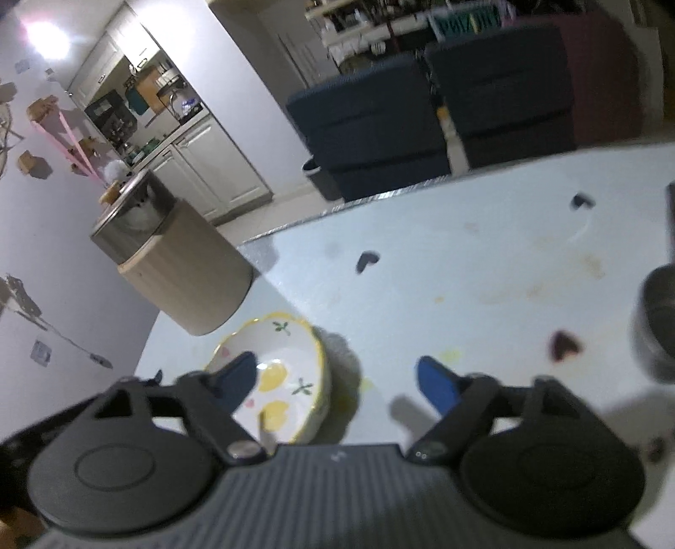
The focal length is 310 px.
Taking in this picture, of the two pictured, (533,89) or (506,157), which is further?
(506,157)

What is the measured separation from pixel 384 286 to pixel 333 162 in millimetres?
638

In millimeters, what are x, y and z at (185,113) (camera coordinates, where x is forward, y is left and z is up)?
(1761, 1052, 1208)

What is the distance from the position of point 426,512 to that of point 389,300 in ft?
0.90

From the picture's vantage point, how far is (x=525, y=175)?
0.32m

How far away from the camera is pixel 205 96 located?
160.3 centimetres

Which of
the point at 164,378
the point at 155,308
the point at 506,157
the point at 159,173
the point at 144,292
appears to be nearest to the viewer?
the point at 144,292

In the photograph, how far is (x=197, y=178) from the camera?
7.123 ft

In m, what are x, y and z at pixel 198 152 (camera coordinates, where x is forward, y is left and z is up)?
(1.988, 1.012, 0.986)

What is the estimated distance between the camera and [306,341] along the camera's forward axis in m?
0.29

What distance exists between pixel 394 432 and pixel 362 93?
2.295ft

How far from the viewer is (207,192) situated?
89.56 inches

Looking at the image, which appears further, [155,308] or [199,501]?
[155,308]

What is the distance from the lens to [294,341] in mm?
304

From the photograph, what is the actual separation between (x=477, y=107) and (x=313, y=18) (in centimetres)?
138.6

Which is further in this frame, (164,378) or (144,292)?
(164,378)

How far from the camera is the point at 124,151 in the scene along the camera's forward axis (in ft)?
7.86

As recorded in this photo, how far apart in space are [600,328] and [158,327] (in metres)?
0.63

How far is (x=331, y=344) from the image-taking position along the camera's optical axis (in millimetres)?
310

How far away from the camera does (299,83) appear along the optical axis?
186.5cm

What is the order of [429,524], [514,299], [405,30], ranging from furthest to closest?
[405,30] → [514,299] → [429,524]

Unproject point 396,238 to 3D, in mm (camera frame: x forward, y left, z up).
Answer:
(357, -69, 57)

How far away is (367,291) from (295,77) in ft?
6.95
